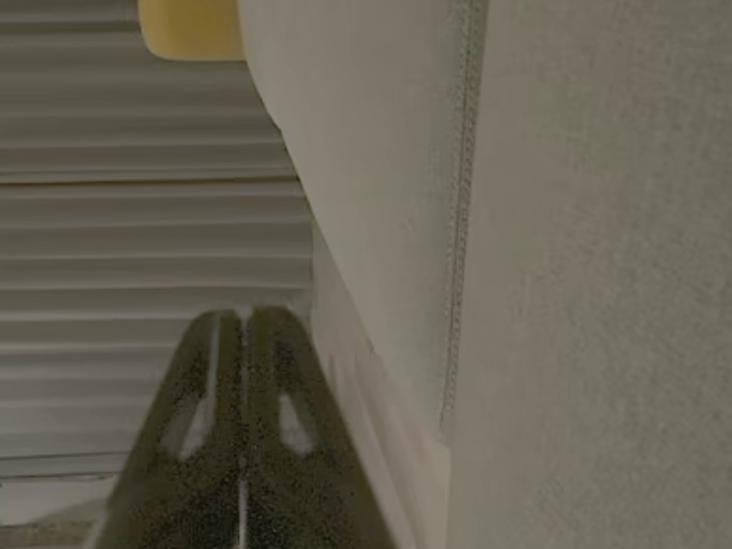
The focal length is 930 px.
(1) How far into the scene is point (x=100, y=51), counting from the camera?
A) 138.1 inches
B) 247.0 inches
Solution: A)
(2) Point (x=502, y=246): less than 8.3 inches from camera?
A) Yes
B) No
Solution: B)
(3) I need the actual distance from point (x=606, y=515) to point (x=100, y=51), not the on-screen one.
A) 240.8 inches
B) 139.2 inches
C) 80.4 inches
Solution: B)
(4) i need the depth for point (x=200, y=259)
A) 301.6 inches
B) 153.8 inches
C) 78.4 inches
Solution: B)
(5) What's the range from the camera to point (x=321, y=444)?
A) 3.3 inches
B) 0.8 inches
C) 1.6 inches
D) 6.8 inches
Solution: A)
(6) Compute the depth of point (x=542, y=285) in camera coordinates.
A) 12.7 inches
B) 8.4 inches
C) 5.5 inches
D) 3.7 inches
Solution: A)
